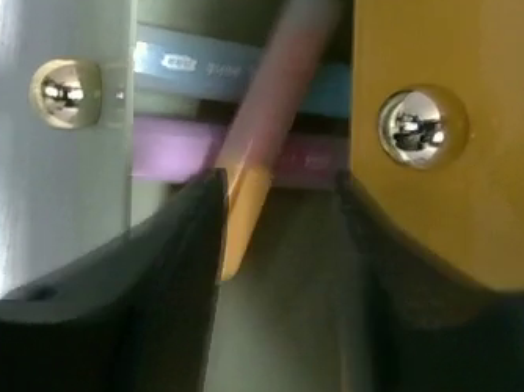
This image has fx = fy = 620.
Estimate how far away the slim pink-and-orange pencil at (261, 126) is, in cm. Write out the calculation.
Real size ≈ 2.1 cm
Edges: (235, 116), (286, 136)
Apparent size = √((286 - 235)² + (136 - 116)²) = 55 px
Depth = focal length · real size / apparent size = 620 · 2.1 / 55 = 23.7 cm
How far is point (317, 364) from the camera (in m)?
0.219
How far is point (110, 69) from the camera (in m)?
0.176
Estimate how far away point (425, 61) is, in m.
0.163
